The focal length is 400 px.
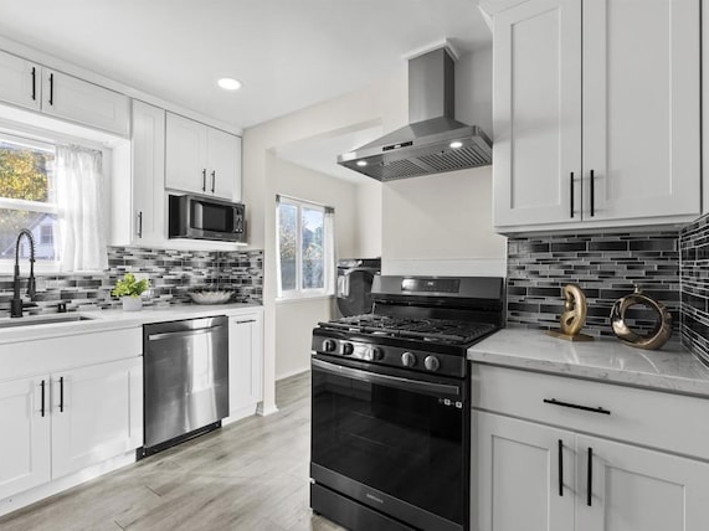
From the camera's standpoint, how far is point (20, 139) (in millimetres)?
2461

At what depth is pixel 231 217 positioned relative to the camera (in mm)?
3166

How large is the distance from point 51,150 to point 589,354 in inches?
130

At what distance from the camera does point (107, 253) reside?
2.86m

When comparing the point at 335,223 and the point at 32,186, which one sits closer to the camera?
the point at 32,186

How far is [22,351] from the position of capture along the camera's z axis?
192cm

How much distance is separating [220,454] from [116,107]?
7.93 feet

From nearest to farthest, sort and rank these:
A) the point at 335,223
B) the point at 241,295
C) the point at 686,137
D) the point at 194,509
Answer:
the point at 686,137 < the point at 194,509 < the point at 241,295 < the point at 335,223

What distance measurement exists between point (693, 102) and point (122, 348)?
296 centimetres

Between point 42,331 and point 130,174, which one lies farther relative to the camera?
point 130,174

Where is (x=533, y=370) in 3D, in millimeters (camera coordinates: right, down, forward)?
(644, 379, 1452)

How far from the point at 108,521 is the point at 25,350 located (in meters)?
0.93

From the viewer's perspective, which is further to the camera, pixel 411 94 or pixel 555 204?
pixel 411 94

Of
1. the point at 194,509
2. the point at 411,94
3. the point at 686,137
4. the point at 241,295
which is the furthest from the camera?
the point at 241,295

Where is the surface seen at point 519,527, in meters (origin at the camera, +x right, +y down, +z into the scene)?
(0.61, 0.97, 1.48)

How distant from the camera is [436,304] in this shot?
7.53ft

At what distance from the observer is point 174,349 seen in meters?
2.61

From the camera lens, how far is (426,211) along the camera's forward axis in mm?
2463

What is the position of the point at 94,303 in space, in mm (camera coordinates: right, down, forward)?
(-1863, 271, 2781)

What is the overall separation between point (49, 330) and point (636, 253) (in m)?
2.92

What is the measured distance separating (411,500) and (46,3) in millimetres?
2796

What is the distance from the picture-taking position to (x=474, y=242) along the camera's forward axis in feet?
7.51

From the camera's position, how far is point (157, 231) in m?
2.89
